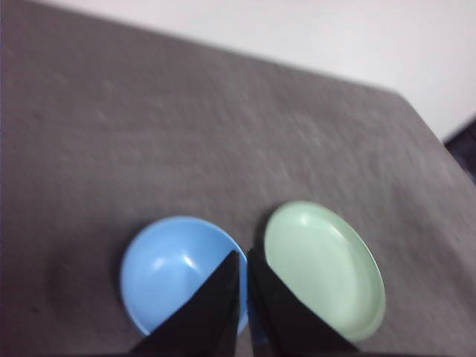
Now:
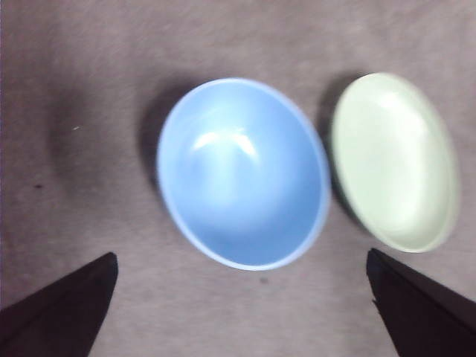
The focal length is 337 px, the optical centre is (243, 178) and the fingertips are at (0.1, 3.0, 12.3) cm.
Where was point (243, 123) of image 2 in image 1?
[190, 249]
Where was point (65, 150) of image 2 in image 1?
[57, 284]
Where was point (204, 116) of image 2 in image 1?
[159, 247]
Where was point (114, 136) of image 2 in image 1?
[93, 270]
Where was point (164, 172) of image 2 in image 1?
[126, 291]
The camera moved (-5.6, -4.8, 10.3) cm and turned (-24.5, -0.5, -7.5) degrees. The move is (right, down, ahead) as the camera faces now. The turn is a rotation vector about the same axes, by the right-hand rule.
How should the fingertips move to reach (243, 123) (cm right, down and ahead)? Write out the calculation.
In image 1: (190, 249)
Lens distortion: small
Without the rotation = (190, 249) rotated by (24.5, 0.5, 7.5) degrees = (193, 96)
Parallax in x = 193 − 243 = -50 px
Pixels from centre = 193 − 243 = -50 px
Depth = (focal length × move right − pixels from centre × move ahead) ÷ parallax = (337 × (-5.6) − (-50) × 10.3) ÷ (-50) = (-1887.2 − (-515)) ÷ (-50) = -1372.2 ÷ (-50) = 27.4 cm
Right of the camera = (x − centre x) × depth ÷ focal length = (243 − 243) × 27.4 ÷ 337 = 0.0 cm
Down from the camera = (y − centre y) × depth ÷ focal length = (123 − 178) × 27.4 ÷ 337 = -4.5 cm
From the fingertips = (right, down, depth) − fingertips = (0.0, -4.5, 27.4) − (0.1, 3.0, 12.3) = (-0.1, -7.5, 15.1) cm
Between the fingers? no
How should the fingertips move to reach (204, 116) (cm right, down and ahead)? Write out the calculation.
In image 1: (159, 247)
Lens distortion: small
Without the rotation = (159, 247) rotated by (24.5, 0.5, 7.5) degrees = (162, 89)
Parallax in x = 162 − 204 = -42 px
Pixels from centre = 162 − 243 = -81 px
Depth = (focal length × move right − pixels from centre × move ahead) ÷ parallax = (337 × (-5.6) − (-81) × 10.3) ÷ (-42) = (-1887.2 − (-834.3)) ÷ (-42) = -1052.9 ÷ (-42) = 25.1 cm
Right of the camera = (x − centre x) × depth ÷ focal length = (204 − 243) × 25.1 ÷ 337 = -2.9 cm
Down from the camera = (y − centre y) × depth ÷ focal length = (116 − 178) × 25.1 ÷ 337 = -4.6 cm
From the fingertips = (right, down, depth) − fingertips = (-2.9, -4.6, 25.1) − (0.1, 3.0, 12.3) = (-3.0, -7.6, 12.8) cm
Between the fingers? no
